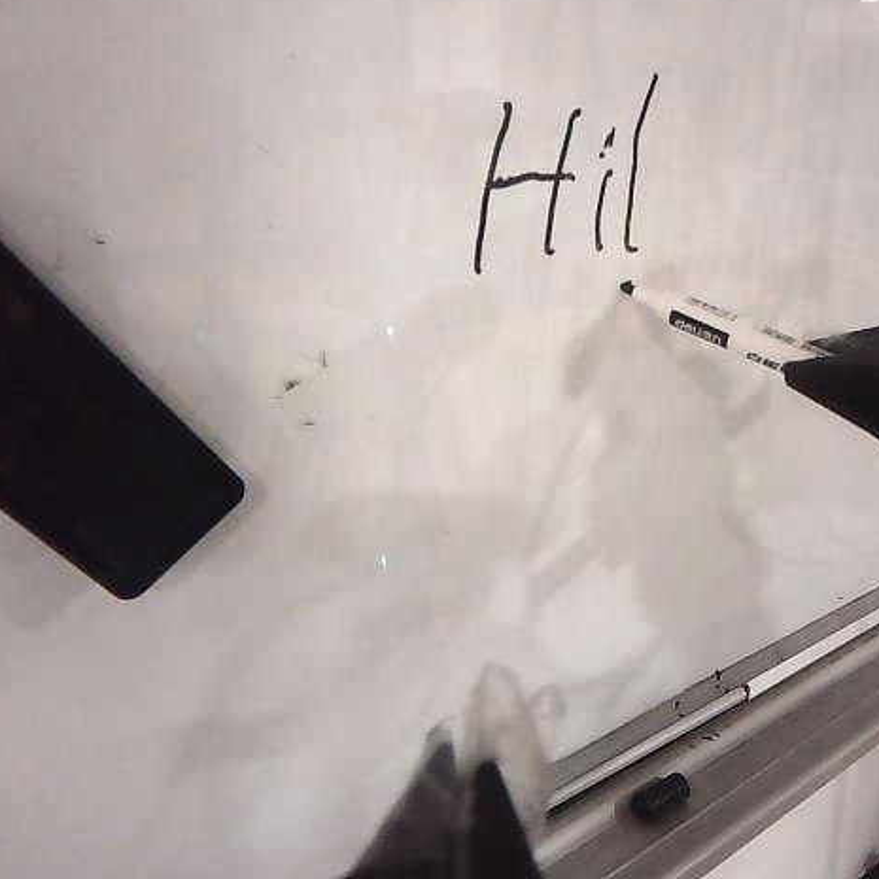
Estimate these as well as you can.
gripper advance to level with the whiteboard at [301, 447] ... 19.5 cm
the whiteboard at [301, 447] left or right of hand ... Left
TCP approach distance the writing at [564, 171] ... 28.7 cm
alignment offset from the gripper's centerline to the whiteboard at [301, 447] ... Left 7.7 cm and down 7.3 cm
